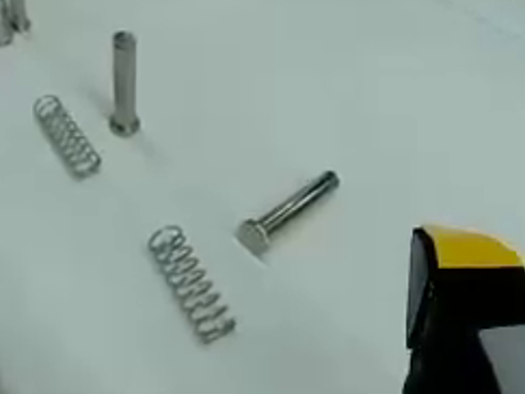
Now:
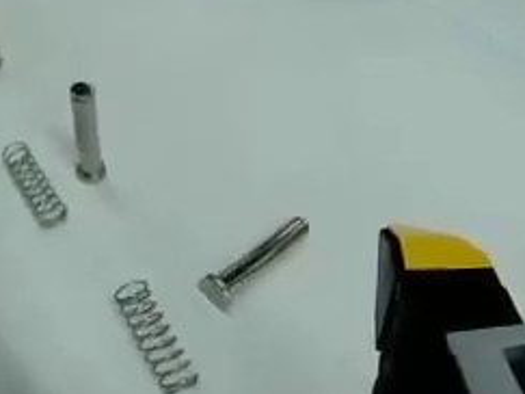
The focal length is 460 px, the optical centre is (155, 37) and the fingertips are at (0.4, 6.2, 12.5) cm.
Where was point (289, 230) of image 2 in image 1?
[320, 182]
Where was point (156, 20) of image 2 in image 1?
out of view
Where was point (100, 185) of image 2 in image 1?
[133, 137]
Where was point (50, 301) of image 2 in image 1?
[83, 250]
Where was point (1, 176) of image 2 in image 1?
[32, 129]
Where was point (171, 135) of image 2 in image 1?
[201, 94]
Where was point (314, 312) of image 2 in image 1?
[345, 268]
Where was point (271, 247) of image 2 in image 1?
[304, 197]
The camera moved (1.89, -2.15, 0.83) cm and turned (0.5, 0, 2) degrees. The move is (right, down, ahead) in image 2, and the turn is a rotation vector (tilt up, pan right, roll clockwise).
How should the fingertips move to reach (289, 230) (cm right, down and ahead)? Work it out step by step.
Same point in image 1: (320, 182)
Lens distortion: too large to triangulate
Estimated depth ≈ 19.9 cm
Right of the camera ≈ 6.4 cm
Down from the camera ≈ 9.2 cm
From the fingertips = (right, down, depth) - fingertips = (6.4, 9.2, 19.9) - (0.4, 6.2, 12.5) = (6.0, 3.0, 7.4) cm
Between the fingers? no
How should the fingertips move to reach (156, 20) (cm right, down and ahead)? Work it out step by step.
Same point in image 1: out of view, so can't triangulate
Estimated depth ≈ 38.2 cm
Right of the camera = (x - centre x) × depth / focal length = (156 - 155) × 38.2 / 460 = 0.1 cm
Down from the camera = (y - centre y) × depth / focal length = (20 - 37) × 38.2 / 460 = -1.4 cm
From the fingertips = (right, down, depth) - fingertips = (0.1, -1.4, 38.2) - (0.4, 6.2, 12.5) = (-0.3, -7.6, 25.7) cm
Between the fingers? no
